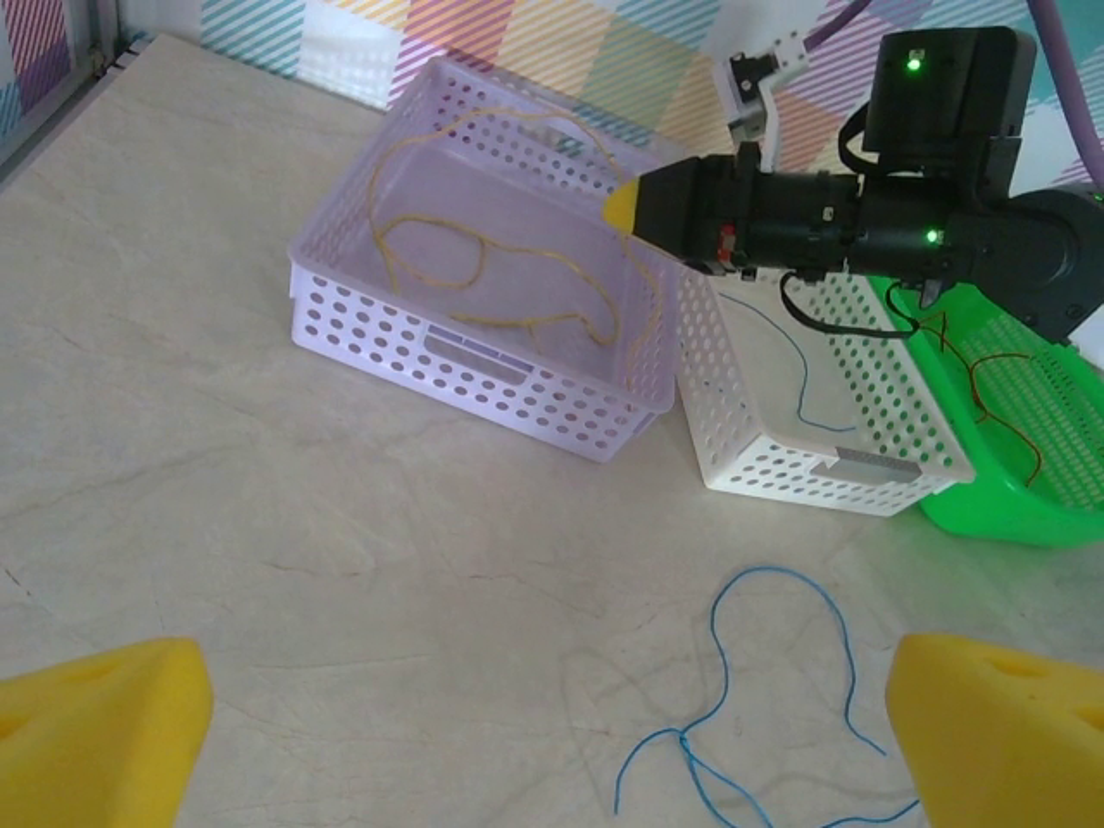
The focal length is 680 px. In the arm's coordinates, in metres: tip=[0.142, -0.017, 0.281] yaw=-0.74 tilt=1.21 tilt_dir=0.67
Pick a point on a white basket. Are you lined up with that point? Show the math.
White basket: pixel (742, 375)
Spot straight below the gripper: below the image
Offset right in the image: about 0.228 m
Offset up in the image: about 0.307 m
Image right, in the arm's axes = (cos(yaw), sin(yaw)) = (cos(-0.74), sin(-0.74)) = (0.738, -0.674)
Image up, in the arm's axes = (-sin(yaw), cos(yaw)) = (0.674, 0.738)
Move = offset right * image right + offset up * image up = 0.228 * (0.738, -0.674) + 0.307 * (0.674, 0.738) = (0.375, 0.073) m
New position = tip + move = (0.142, -0.017) + (0.375, 0.073) = (0.517, 0.056) m
Length of the move = sqrt(0.375^2 + 0.073^2) = 0.382 m
Lined up (within 0.02 m)? 0.382 >= 0.02, so no
